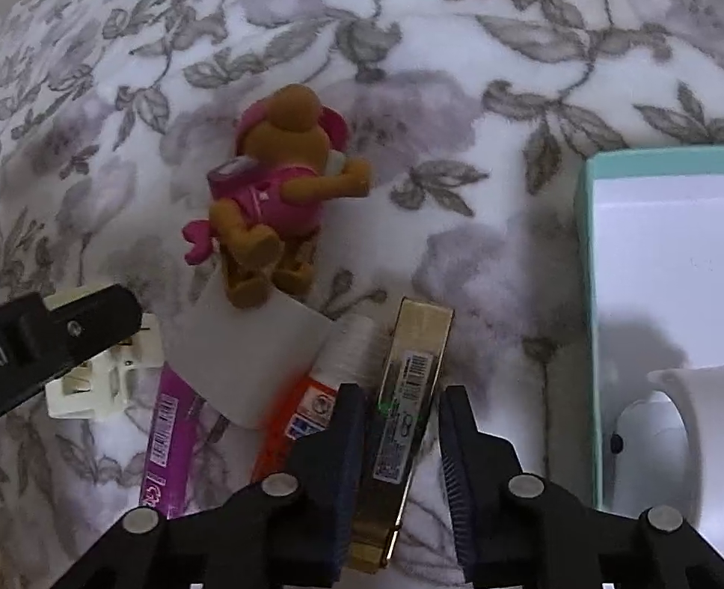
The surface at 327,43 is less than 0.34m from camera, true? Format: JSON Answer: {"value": true}
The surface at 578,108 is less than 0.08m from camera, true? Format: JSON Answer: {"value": false}
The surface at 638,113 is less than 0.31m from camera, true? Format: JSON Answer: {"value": true}
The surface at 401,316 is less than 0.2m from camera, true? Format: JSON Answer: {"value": true}
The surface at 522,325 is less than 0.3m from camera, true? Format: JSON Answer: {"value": true}
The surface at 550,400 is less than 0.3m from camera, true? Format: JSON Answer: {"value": true}
